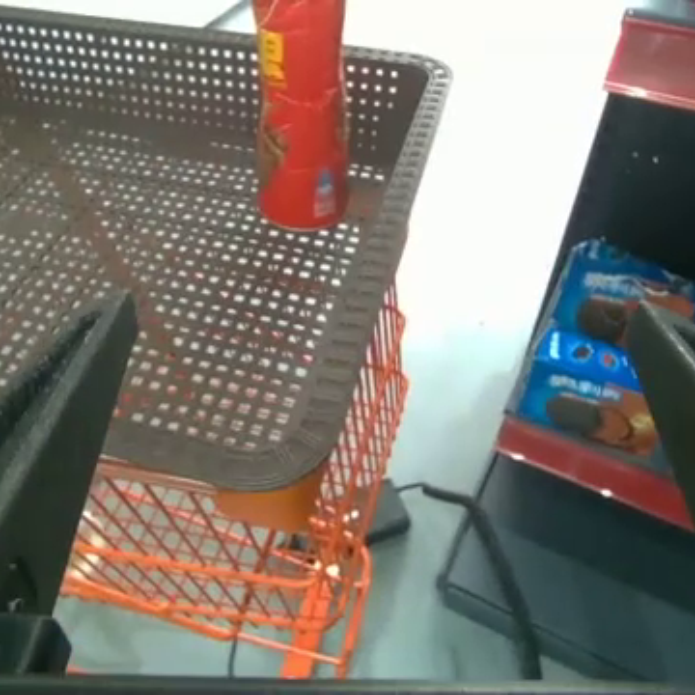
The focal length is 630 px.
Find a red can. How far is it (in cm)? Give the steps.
Location: (302, 128)
Opposite edges: (261, 116), (344, 114)
Size in pixels = sqrt((344 - 261)^2 + (116 - 114)^2) = 83 px
Real size ≈ 4.9 cm
Depth = focal length * real size / size in pixels = 630 * 4.9 / 83 = 37.2 cm
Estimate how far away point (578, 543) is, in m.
1.022
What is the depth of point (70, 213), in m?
0.447
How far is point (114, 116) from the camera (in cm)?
52.2
